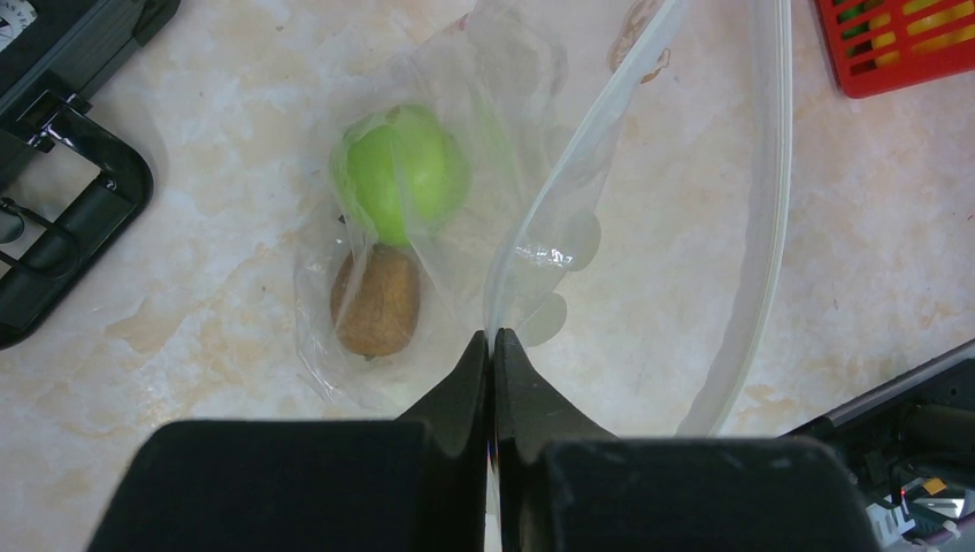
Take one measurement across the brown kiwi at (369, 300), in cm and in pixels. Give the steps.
True size ~ 5.8 cm
Edges: (330, 300), (419, 300)
Size in pixels = 419 - 330 = 89 px
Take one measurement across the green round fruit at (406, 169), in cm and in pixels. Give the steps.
True size ~ 7.1 cm
Edges: (342, 204), (456, 143)
Size in pixels = sqrt((456 - 342)**2 + (204 - 143)**2) = 129 px
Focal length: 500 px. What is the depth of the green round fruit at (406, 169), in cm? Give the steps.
Depth = focal length * true size / size in pixels = 500 * 7.1 / 129 = 27.5 cm
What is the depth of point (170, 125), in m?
0.30
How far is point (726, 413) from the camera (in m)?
0.39
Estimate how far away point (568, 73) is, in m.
0.36
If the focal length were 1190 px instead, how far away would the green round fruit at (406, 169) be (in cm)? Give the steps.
Depth = focal length * true size / size in pixels = 1190 * 7.1 / 129 = 65.5 cm
